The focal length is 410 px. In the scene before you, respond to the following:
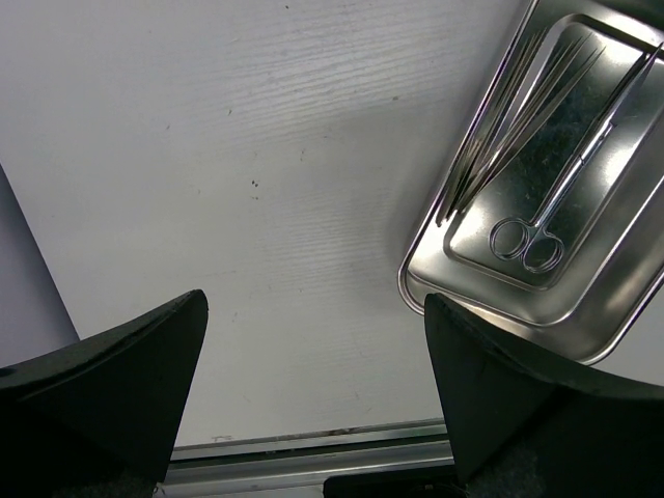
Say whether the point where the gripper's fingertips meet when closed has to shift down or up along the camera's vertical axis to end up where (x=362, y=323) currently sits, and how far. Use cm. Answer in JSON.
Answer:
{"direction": "down", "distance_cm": 3.8}

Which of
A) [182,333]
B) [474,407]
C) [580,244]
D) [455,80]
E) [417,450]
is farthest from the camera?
[417,450]

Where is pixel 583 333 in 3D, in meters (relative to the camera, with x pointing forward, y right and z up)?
(0.293, 0.184, -0.058)

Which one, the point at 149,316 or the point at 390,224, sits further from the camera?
the point at 390,224

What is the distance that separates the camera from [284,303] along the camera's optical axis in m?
0.322

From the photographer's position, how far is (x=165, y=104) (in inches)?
10.79

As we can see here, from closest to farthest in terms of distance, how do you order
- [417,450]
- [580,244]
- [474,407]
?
[474,407] → [580,244] → [417,450]

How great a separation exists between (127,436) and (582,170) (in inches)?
11.88

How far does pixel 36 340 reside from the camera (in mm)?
318

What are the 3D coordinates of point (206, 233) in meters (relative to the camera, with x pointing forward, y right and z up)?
(0.304, -0.092, 0.015)

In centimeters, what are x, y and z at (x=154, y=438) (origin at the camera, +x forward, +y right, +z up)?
(10.6, -4.6, -4.8)

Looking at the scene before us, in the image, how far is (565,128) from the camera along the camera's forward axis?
268mm

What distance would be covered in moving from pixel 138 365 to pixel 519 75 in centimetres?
27.1

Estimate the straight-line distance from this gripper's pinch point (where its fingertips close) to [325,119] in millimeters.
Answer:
164

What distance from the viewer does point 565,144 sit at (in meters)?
0.271

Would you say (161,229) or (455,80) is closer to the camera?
(455,80)

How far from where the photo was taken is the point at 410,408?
13.82 inches

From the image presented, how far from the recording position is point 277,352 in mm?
337

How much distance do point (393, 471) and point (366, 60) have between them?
13.76 inches

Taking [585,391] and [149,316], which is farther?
[149,316]

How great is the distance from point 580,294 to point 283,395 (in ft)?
0.820

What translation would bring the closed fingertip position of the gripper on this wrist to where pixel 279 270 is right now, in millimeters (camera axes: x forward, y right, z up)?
(163, -33, 5)

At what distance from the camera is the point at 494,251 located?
0.974ft

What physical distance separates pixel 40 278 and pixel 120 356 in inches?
11.58

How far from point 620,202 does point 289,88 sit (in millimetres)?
240

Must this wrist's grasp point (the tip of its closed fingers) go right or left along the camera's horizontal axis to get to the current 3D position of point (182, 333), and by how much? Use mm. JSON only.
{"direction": "left", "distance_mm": 40}

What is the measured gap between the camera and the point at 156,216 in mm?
301
